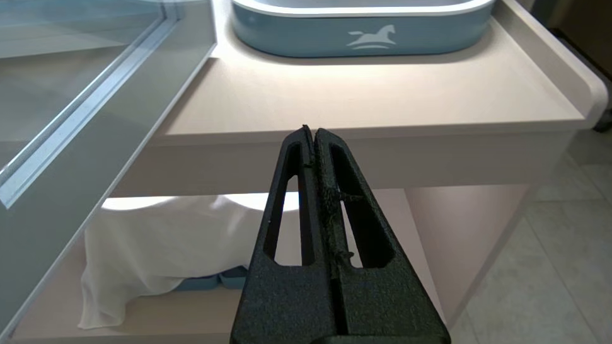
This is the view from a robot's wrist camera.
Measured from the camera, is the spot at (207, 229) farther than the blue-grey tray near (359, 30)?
Yep
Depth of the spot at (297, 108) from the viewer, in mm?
424 millimeters
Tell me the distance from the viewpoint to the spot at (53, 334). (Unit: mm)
737 millimeters
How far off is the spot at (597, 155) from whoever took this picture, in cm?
166 centimeters
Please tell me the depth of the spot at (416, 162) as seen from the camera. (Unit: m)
0.45 meters
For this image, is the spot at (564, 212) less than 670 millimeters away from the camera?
Nope
